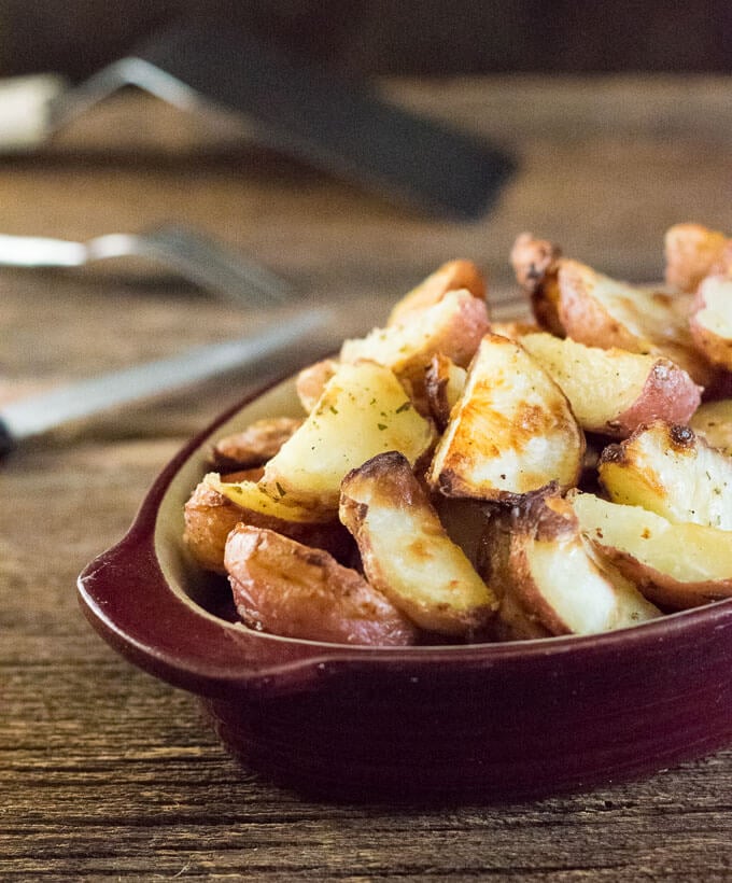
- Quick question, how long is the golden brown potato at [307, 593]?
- 5.0 centimetres
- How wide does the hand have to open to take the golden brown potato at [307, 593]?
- 2.2 centimetres
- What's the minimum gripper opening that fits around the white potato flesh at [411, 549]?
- 2.2 centimetres
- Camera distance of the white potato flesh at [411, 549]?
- 42.9 centimetres
